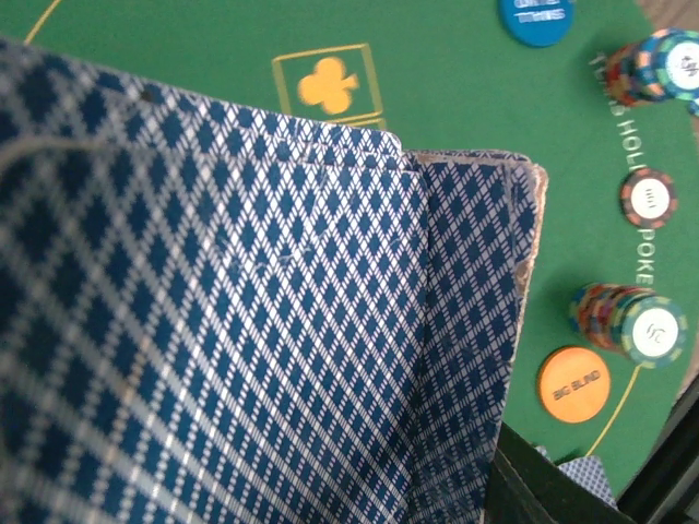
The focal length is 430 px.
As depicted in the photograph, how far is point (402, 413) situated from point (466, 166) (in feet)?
0.137

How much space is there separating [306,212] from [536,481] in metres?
0.050

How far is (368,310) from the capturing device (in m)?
0.064

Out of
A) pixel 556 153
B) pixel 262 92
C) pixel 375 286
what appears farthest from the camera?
pixel 556 153

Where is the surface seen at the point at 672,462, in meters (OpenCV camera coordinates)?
(0.227, 0.140, 0.302)

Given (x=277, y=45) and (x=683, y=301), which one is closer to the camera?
(x=277, y=45)

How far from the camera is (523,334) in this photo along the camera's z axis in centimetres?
27.0

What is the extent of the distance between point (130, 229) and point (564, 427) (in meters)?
0.303

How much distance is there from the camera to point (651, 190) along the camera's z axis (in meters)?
0.280

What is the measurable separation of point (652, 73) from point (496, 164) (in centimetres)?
25.8

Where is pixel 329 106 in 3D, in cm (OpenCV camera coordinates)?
(-1.5, -9.5, 25.3)

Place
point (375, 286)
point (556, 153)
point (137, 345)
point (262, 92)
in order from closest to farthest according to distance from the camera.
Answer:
point (137, 345) → point (375, 286) → point (262, 92) → point (556, 153)

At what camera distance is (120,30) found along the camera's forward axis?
23.7 centimetres

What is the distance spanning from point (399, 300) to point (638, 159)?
29.3 cm

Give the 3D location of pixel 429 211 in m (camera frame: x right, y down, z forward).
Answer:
(0.012, -0.009, 0.069)

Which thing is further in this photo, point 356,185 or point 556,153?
point 556,153

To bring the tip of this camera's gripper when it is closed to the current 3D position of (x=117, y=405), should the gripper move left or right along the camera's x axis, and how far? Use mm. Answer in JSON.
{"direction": "left", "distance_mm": 23}

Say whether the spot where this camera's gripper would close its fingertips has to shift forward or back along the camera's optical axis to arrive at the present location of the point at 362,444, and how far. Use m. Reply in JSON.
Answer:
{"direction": "back", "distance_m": 0.027}

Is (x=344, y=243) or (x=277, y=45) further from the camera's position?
(x=277, y=45)

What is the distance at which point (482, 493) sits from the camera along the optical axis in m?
0.068

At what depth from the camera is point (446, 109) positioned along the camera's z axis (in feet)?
0.865

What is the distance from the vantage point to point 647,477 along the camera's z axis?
30.5cm

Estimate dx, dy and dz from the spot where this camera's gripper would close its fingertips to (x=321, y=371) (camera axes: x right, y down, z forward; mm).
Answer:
(-5, -20, -36)

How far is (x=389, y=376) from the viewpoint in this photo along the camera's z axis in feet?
0.226

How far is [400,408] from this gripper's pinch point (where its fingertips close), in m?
0.026

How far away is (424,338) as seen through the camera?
2.85 inches

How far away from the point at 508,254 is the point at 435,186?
0.62 inches
